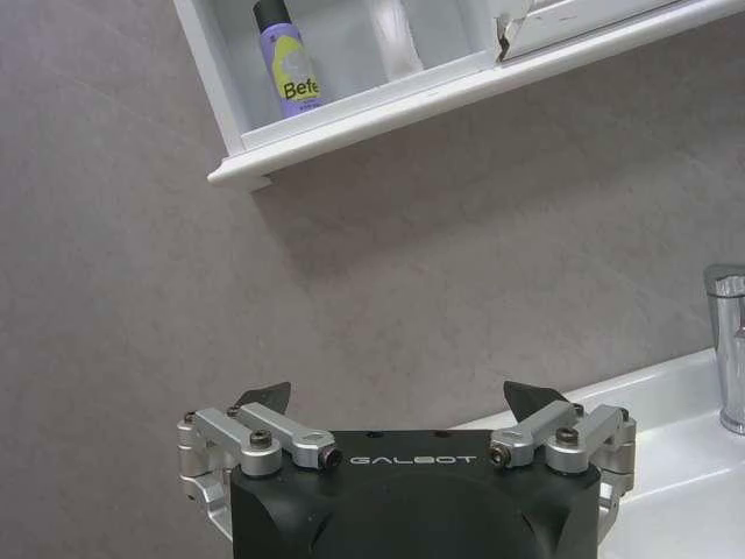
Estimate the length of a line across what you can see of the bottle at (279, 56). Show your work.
Physical size ≈ 3.1 cm
Edges: (265, 62), (304, 48)
Apparent size = √((304 - 265)² + (62 - 48)²) = 41 px
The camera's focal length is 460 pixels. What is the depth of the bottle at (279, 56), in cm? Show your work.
Distance from the camera = focal length · physical size / apparent size = 460 · 3.1 / 41 = 34.8 cm
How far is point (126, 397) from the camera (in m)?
0.431
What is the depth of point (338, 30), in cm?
37.7
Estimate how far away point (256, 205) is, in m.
0.404
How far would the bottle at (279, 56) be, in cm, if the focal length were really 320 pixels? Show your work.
Distance from the camera = focal length · physical size / apparent size = 320 · 3.1 / 41 = 24.2 cm
